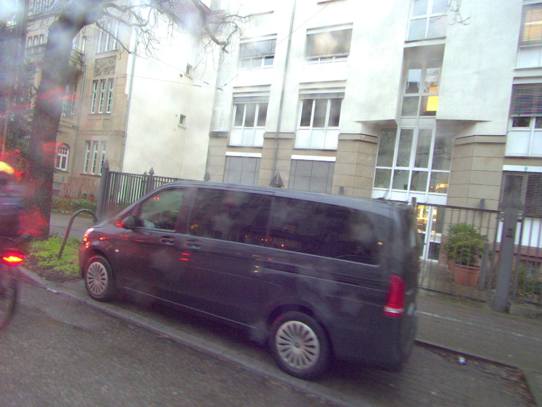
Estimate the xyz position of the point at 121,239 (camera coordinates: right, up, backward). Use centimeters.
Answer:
(-207, -49, -461)

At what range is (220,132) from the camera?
17672 mm

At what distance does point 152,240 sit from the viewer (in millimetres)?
4232

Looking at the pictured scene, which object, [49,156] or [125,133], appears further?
[125,133]

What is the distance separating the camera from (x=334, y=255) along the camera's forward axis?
3.18 m

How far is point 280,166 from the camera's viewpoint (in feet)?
52.1

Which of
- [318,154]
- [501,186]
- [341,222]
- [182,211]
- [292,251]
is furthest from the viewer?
[318,154]

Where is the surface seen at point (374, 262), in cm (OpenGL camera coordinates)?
(95, -52, -304)

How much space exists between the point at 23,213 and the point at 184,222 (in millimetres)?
1640

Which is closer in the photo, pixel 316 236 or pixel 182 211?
pixel 316 236

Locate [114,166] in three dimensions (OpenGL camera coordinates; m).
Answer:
(-10.01, 2.26, -21.53)

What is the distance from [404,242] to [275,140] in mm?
13528

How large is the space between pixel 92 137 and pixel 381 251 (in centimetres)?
2425

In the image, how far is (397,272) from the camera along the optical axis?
3.01m

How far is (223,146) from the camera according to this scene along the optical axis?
17.5m

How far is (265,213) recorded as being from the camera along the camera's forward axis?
3854 mm

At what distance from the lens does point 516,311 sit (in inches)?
253

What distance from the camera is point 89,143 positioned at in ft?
76.3

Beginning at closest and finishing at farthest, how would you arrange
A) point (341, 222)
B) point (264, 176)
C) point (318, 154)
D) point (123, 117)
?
1. point (341, 222)
2. point (318, 154)
3. point (264, 176)
4. point (123, 117)

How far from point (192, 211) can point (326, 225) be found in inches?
69.1

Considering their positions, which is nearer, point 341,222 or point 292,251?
point 341,222

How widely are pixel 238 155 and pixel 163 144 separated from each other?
400 inches

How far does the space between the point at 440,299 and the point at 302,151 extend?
968 centimetres
